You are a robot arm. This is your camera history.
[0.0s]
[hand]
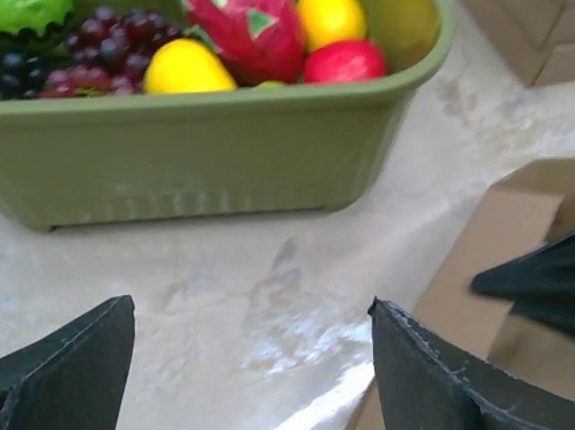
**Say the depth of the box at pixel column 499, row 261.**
12.3 inches

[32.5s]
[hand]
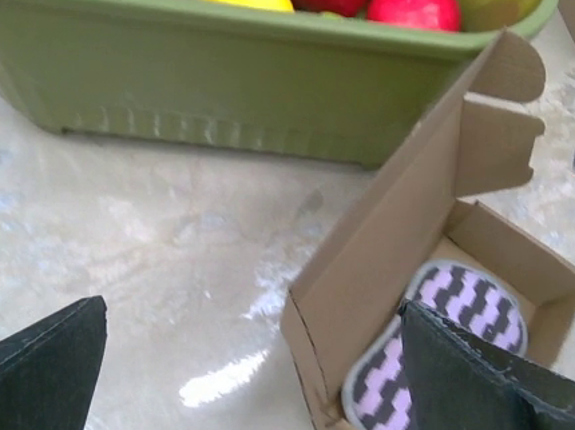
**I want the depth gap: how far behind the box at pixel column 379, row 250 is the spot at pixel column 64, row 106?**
2.6 inches

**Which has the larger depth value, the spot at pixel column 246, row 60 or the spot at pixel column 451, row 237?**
the spot at pixel column 451, row 237

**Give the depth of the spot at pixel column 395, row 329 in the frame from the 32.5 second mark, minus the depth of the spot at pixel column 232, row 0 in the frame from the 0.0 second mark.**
-3.1 inches

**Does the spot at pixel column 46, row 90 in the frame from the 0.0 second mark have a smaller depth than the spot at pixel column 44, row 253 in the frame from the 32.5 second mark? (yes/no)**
no

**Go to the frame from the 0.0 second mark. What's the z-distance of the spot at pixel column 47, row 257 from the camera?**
16.7 inches

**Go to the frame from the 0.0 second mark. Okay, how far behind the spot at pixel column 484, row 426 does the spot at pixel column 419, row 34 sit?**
12.3 inches

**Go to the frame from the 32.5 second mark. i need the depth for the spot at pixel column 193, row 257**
14.6 inches

